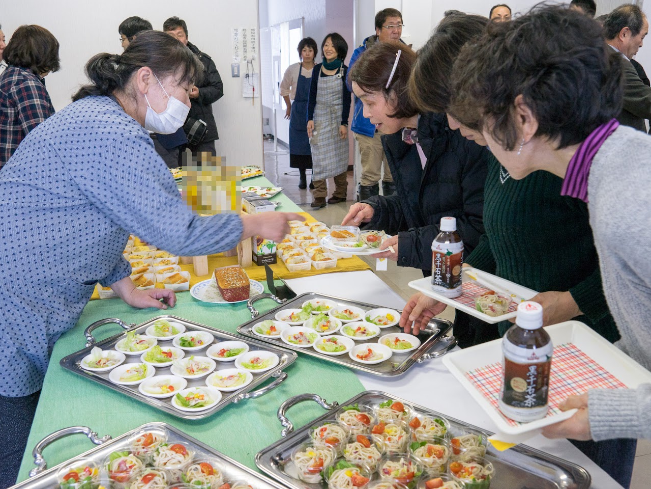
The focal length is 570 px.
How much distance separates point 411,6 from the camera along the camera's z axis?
5914 mm

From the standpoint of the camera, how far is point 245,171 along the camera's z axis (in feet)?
14.0

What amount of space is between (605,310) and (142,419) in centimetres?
114

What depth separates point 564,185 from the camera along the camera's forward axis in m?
1.05

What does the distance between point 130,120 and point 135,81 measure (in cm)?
18

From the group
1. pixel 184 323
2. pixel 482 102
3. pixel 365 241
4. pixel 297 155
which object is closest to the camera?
pixel 482 102

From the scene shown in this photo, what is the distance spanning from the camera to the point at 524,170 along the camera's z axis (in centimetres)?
110

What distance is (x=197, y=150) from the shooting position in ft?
17.8

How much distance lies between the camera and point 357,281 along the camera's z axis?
2218mm

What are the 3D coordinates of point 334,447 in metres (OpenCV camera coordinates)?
(0.02, 0.41, 1.16)

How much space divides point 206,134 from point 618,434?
16.7 ft

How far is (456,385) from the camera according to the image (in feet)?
4.82

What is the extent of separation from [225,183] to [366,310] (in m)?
0.66

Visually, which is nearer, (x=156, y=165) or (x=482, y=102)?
(x=482, y=102)

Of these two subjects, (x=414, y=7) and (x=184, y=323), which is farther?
(x=414, y=7)

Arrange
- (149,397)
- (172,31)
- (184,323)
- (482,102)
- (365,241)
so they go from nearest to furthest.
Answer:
1. (482,102)
2. (149,397)
3. (184,323)
4. (365,241)
5. (172,31)

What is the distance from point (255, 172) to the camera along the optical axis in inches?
168

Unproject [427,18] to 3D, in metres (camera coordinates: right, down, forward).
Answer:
(1.06, -2.34, 5.98)

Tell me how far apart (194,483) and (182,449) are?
91 mm

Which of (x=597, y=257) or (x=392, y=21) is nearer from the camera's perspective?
(x=597, y=257)

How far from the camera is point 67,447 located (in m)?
1.24

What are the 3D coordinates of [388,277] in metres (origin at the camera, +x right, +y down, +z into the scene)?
(0.48, 0.25, 4.42)

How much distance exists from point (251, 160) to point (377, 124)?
172 inches
